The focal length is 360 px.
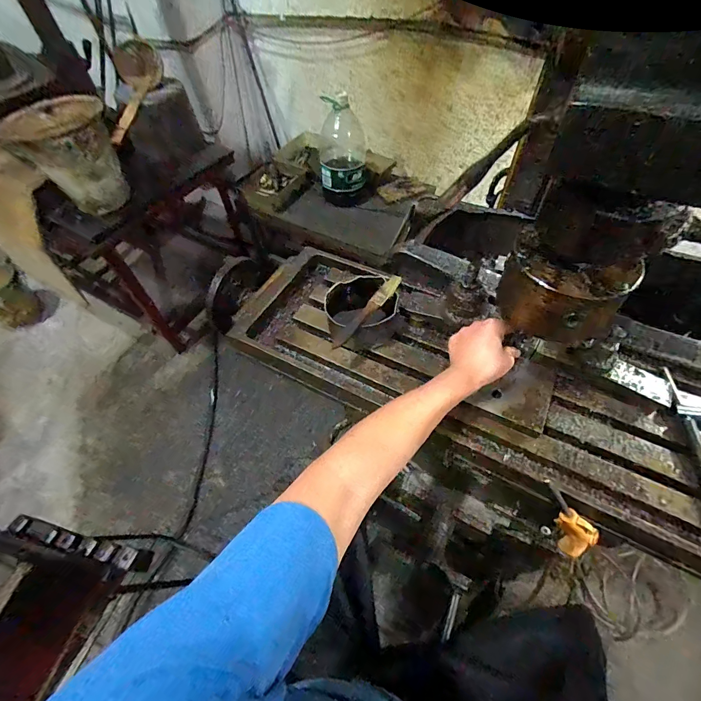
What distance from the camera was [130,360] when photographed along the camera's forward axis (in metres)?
1.62

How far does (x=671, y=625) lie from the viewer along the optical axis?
100.7 centimetres

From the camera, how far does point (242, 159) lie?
192.0 centimetres

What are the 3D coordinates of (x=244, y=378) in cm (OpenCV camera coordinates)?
(-43.5, 11.3, 149.1)

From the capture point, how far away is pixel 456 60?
130.0 cm

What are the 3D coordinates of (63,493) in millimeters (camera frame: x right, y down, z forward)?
(-1003, 500, 1269)

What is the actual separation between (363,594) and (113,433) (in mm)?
1254

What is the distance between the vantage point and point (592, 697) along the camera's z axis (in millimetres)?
463

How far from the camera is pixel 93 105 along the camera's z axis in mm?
1008

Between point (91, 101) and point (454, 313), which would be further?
point (91, 101)

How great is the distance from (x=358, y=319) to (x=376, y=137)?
139.8 centimetres

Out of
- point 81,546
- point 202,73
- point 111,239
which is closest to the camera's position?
point 81,546

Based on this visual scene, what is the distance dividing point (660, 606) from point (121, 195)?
6.801 ft

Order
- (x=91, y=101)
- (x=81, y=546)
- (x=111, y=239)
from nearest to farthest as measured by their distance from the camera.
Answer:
(x=81, y=546) → (x=91, y=101) → (x=111, y=239)

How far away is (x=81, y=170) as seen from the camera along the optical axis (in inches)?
39.94

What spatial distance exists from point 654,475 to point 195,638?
50.6 cm

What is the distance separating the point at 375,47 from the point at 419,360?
1409mm

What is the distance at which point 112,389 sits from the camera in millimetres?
1699

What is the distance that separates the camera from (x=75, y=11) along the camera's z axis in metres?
1.35

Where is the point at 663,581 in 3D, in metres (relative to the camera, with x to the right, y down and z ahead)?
(0.896, 0.660, 1.040)

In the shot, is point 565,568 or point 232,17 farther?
point 232,17

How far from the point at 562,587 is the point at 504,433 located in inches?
36.11
